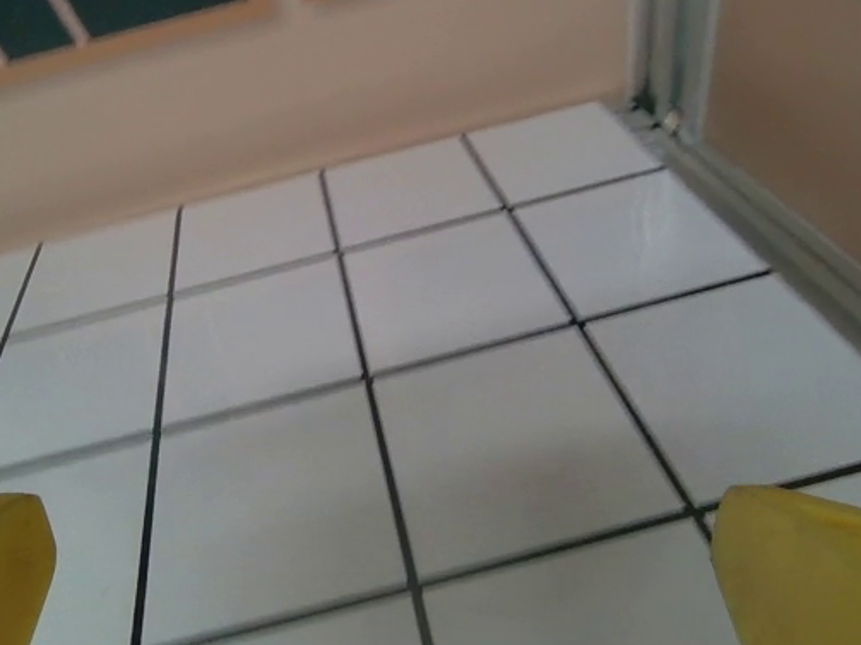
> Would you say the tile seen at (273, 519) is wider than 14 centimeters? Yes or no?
no
